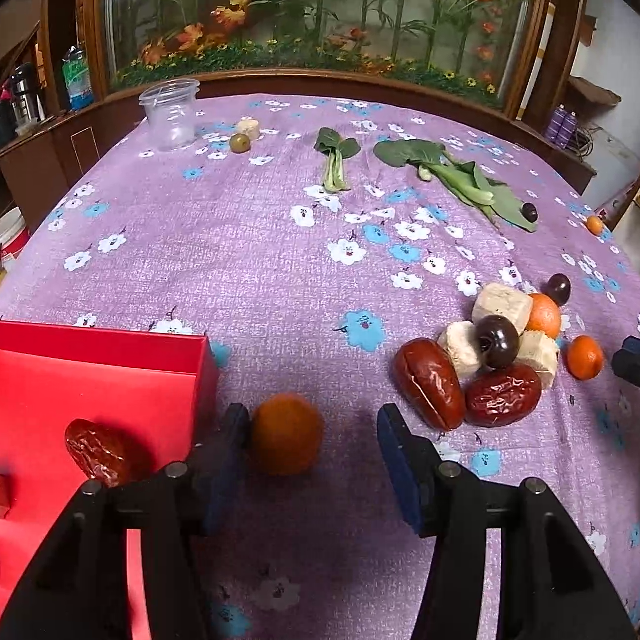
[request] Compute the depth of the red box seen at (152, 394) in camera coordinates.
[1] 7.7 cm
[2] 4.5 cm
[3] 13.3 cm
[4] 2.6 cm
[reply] [3]
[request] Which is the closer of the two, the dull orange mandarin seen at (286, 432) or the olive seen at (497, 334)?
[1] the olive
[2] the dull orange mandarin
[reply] [2]
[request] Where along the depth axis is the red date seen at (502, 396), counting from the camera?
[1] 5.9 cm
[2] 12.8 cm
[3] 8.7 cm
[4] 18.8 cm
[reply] [2]
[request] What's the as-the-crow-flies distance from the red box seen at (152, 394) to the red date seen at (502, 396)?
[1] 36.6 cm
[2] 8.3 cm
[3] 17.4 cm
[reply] [3]
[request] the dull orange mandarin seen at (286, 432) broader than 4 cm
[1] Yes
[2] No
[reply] [2]
